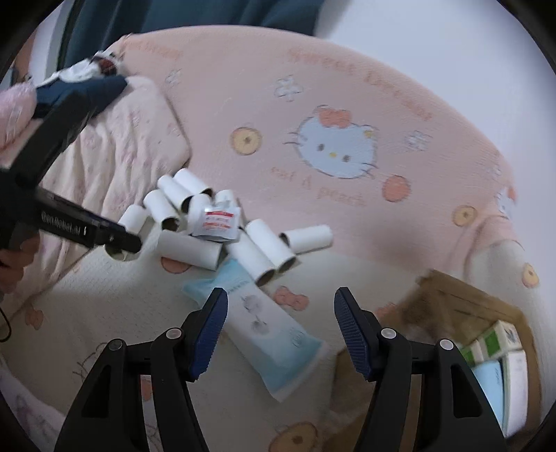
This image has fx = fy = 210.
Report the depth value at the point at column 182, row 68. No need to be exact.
Approximately 36 centimeters.
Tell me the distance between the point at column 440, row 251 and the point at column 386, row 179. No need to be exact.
roughly 23 centimeters
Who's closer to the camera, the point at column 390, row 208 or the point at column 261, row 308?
Looks like the point at column 261, row 308.
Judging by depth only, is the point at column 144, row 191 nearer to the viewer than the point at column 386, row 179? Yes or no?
Yes.
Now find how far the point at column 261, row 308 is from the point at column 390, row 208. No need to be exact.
approx 37 centimeters
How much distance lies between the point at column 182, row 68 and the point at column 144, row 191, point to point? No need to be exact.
The distance is about 32 centimeters.
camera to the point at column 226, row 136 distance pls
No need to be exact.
43 centimeters.
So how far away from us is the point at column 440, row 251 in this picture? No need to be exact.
About 42 centimeters from the camera.
